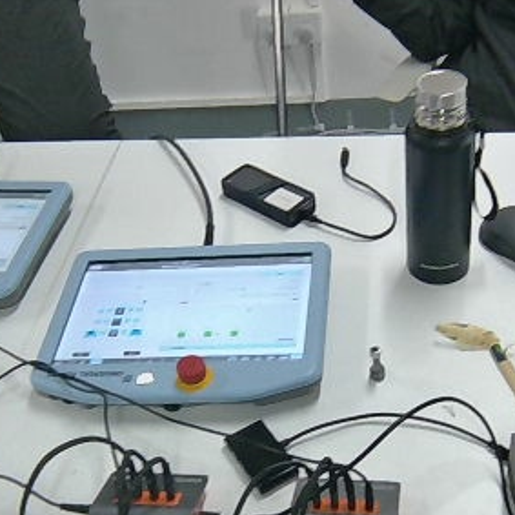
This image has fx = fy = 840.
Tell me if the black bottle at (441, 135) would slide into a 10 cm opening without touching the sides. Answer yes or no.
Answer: Yes
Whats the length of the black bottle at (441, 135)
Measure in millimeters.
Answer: close to 227 mm
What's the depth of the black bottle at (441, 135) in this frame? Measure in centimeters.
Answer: 80 cm, roughly.
